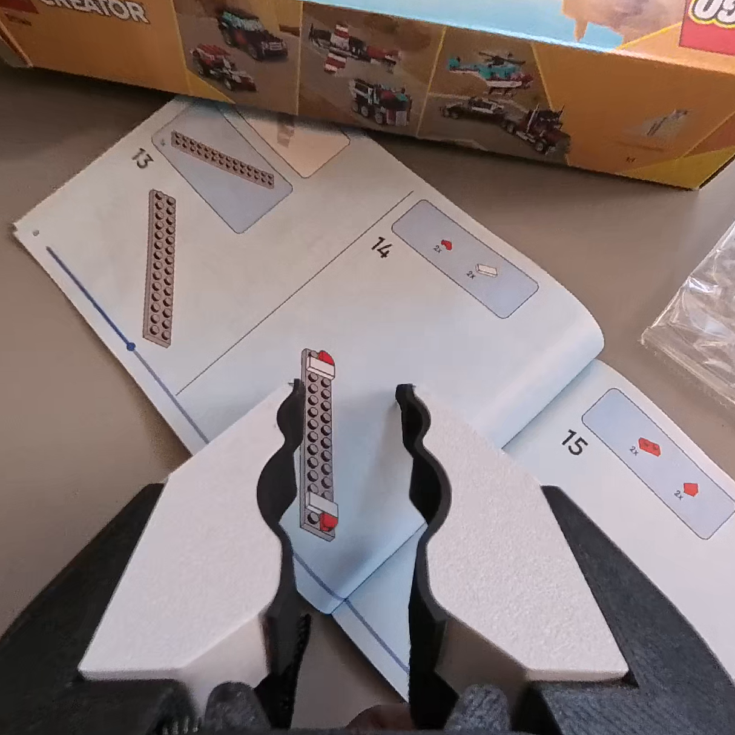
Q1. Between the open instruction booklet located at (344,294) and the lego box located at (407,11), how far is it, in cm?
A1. 8.2

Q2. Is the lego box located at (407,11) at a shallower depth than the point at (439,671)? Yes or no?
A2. No

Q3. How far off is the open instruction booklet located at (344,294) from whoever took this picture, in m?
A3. 0.180

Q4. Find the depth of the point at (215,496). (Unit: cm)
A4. 8.8

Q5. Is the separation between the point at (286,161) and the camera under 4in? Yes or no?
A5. No

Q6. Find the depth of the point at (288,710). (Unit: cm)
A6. 14.2

